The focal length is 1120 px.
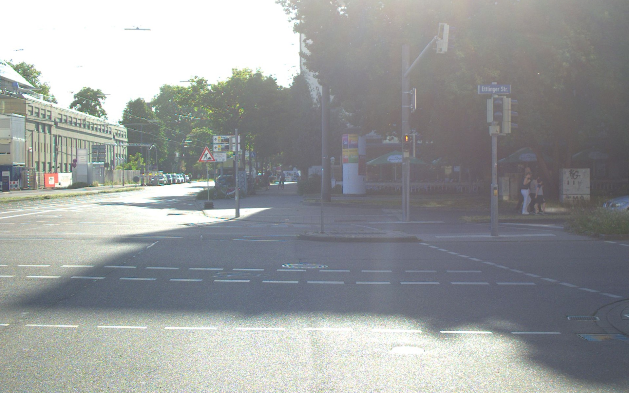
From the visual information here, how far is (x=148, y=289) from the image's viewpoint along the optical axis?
1523cm

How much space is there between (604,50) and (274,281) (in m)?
28.7

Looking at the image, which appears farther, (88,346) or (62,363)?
(88,346)

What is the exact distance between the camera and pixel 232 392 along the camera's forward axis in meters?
8.17

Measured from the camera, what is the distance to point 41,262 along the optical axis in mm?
18891

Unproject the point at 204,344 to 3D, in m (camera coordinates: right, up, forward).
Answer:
(-1.01, -1.41, 10.52)

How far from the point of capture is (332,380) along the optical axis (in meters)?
8.66

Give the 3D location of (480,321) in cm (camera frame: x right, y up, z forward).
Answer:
(187, -142, 1244)

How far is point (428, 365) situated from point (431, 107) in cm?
4141

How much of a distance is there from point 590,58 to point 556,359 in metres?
33.0

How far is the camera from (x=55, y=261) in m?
19.3

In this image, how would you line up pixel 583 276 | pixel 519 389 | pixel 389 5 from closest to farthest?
pixel 519 389, pixel 583 276, pixel 389 5

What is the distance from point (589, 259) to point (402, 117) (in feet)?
84.3

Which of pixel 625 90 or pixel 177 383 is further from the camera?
pixel 625 90

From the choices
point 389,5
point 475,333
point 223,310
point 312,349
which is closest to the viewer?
point 312,349

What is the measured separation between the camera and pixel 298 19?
52364mm

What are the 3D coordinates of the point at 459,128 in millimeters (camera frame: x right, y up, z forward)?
(6157, 2665, 47097)

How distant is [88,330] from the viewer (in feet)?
36.7

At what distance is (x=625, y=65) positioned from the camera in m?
42.2

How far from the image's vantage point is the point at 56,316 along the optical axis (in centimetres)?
1217

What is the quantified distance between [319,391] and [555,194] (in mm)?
44880

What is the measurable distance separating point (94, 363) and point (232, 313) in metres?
3.55
